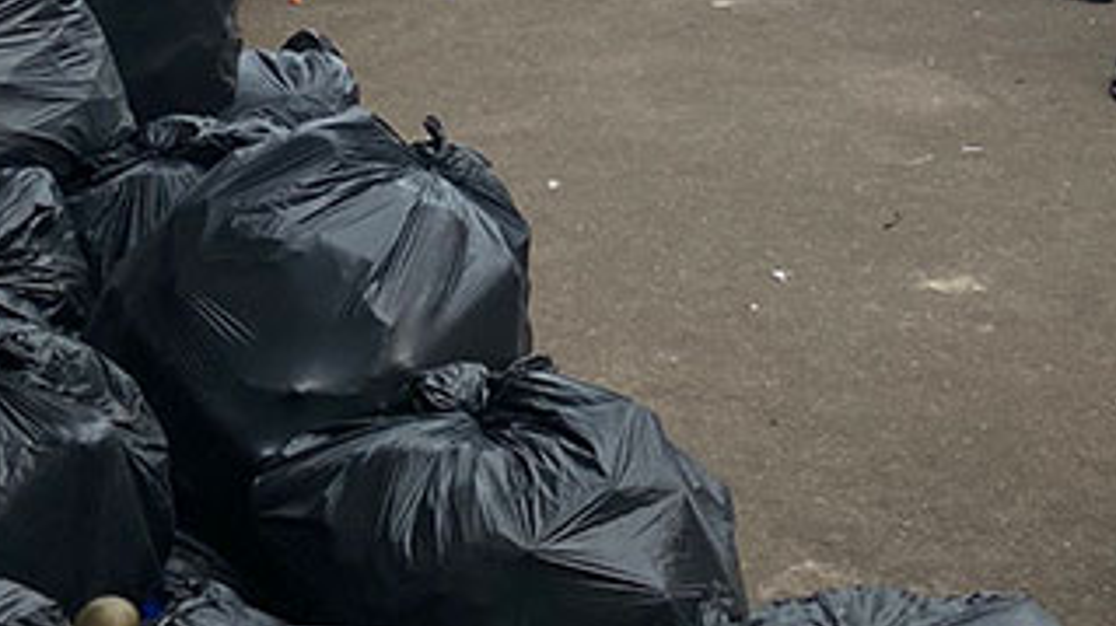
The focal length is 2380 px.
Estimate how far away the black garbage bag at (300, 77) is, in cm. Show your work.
Endpoints: (222, 113), (355, 75)
True size: about 27.2 cm
Size in the image = sqrt((355 - 222)^2 + (113 - 75)^2) = 138 px
Distance from the camera = focal length * true size / size in the image = 2380 * 27.2 / 138 = 469.1 cm
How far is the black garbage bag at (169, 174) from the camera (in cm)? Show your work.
Endpoints: (89, 288), (278, 123)
True size: about 40.5 cm
Size in the image = sqrt((278 - 89)^2 + (288 - 123)^2) = 251 px
Distance from the camera = focal length * true size / size in the image = 2380 * 40.5 / 251 = 384.0 cm
